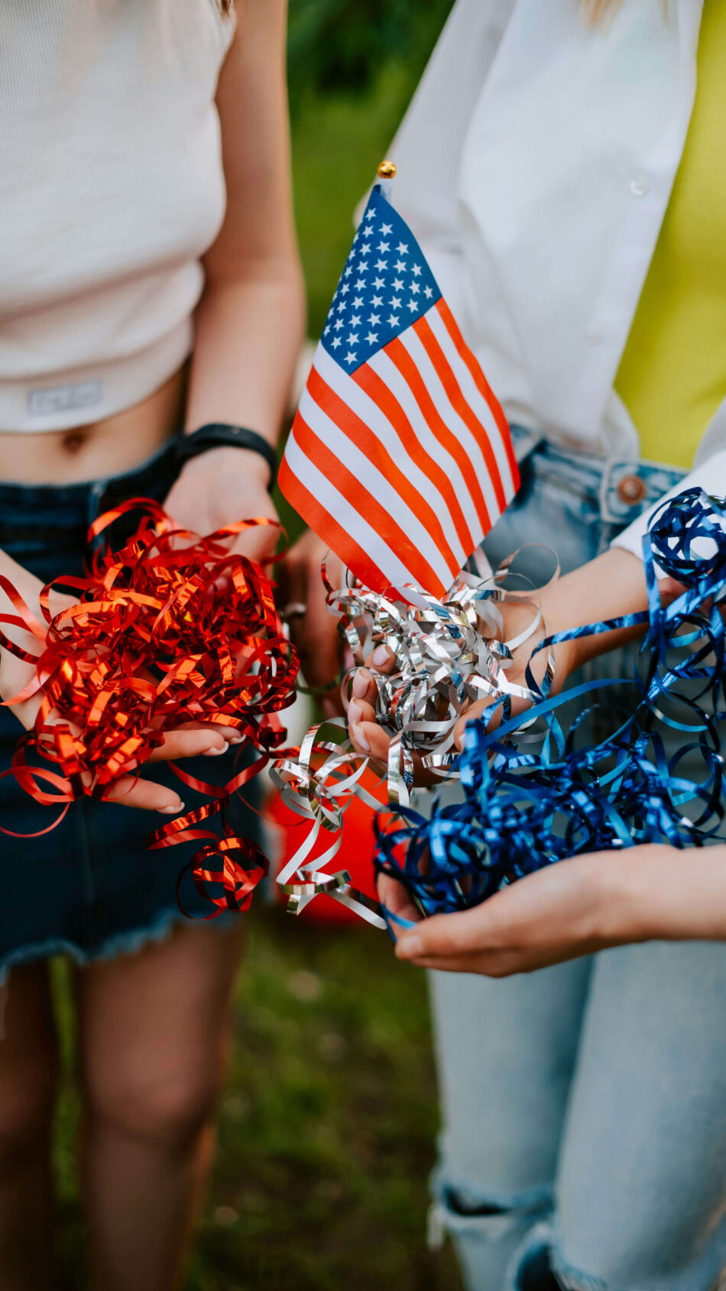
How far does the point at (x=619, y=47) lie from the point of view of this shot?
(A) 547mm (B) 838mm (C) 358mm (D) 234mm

B

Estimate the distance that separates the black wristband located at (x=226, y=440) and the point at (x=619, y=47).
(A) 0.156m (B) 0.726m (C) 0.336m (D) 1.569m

C

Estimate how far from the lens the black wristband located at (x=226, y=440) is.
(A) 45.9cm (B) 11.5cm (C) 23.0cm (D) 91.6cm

D

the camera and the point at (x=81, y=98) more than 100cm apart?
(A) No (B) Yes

A

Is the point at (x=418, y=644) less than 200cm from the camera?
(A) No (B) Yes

B

